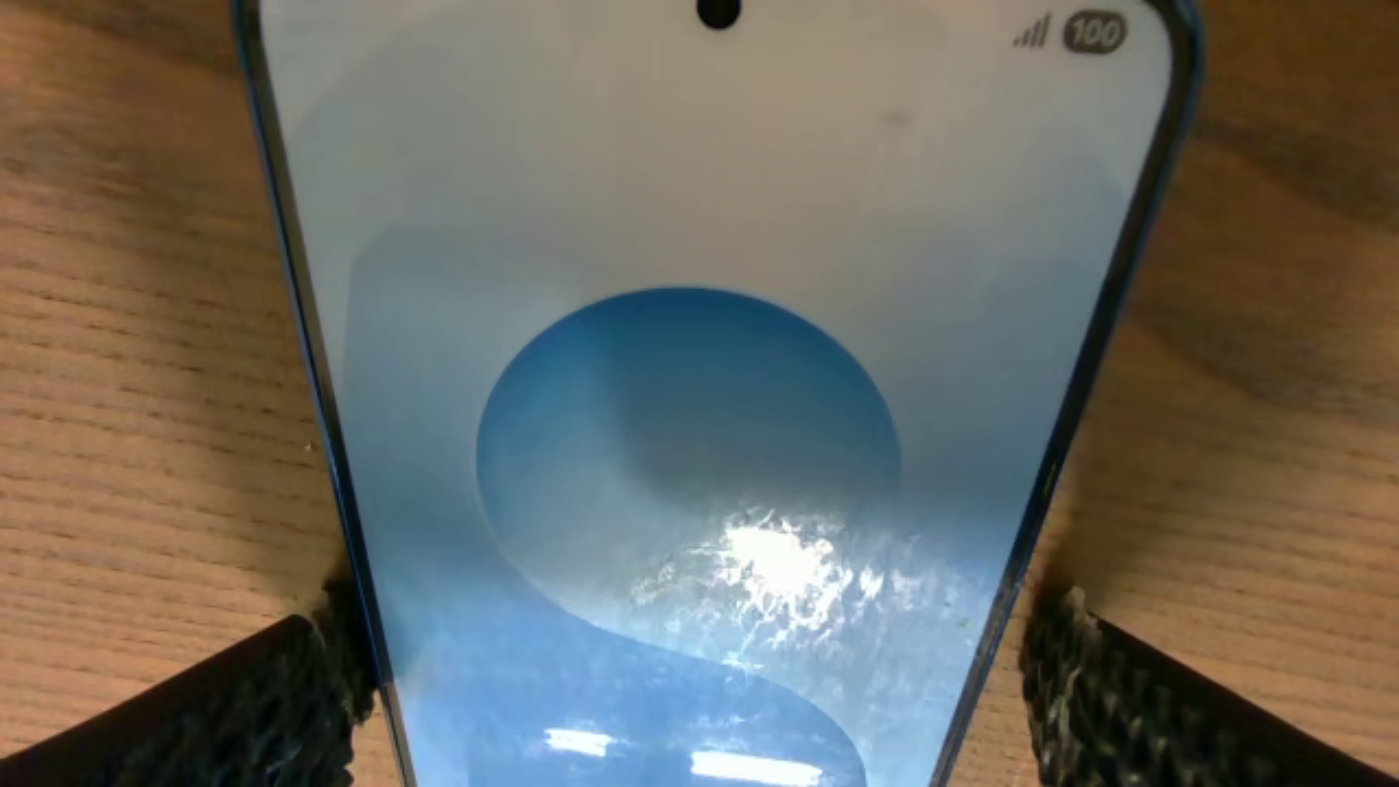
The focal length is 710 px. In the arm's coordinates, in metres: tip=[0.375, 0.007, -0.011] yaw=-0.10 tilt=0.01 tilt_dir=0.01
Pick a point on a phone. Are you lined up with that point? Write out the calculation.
Phone: pixel (711, 241)
Going straight down, the gripper lands at: (698, 645)
Gap right in the image ≈ 0.001 m
Gap up in the image ≈ 0.056 m
Image right, in the arm's axes = (cos(yaw), sin(yaw)) = (cos(-0.10), sin(-0.10)) = (0.995, -0.100)
Image up, in the arm's axes = (-sin(yaw), cos(yaw)) = (0.100, 0.995)
Move = gap right * image right + gap up * image up = 0.001 * (0.995, -0.100) + 0.056 * (0.100, 0.995) = (0.007, 0.056) m
Target = tip + move = (0.375, 0.007) + (0.007, 0.056) = (0.382, 0.063) m
Distance to move = sqrt(0.007^2 + 0.056^2) = 0.056 m
Lined up (within 0.02 m)? 0.056 >= 0.02, so no
